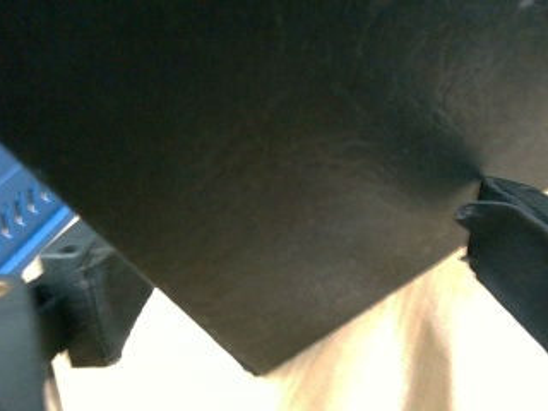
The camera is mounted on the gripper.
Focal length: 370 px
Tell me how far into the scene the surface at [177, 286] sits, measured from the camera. It's roughly 7.3 centimetres from the lens.
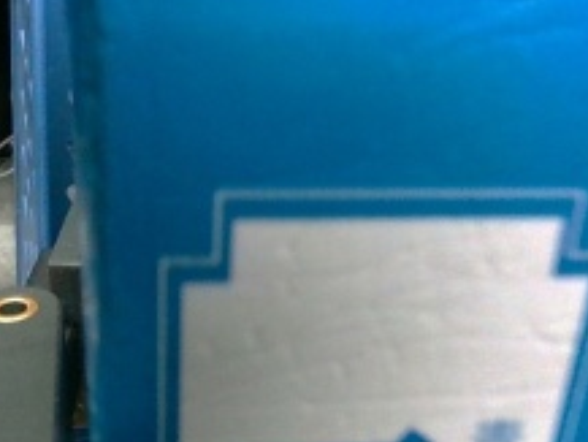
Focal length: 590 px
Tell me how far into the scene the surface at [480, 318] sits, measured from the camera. It's roughly 5.0 centimetres from the lens.
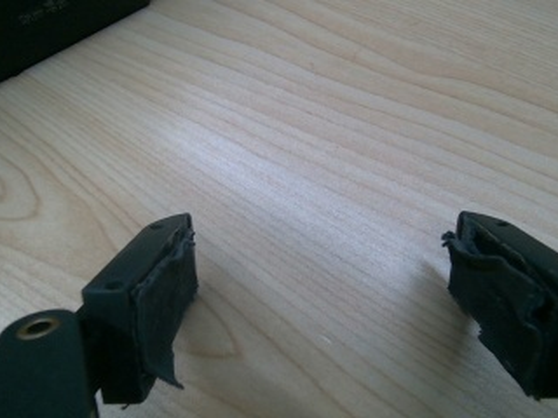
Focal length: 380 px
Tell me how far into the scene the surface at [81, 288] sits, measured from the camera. It's roughly 10.6 centimetres from the lens.
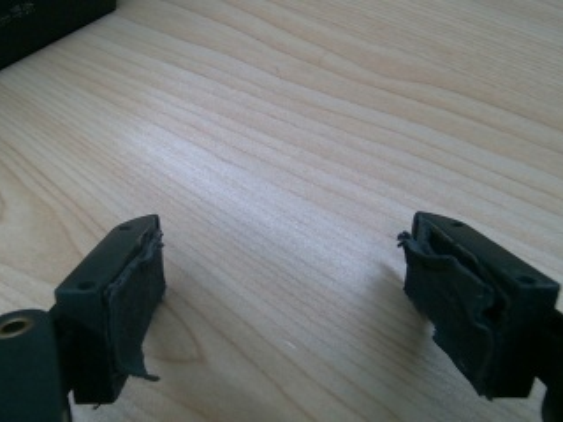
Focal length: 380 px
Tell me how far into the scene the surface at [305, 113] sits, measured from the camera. It's roughly 14.0 centimetres from the lens.
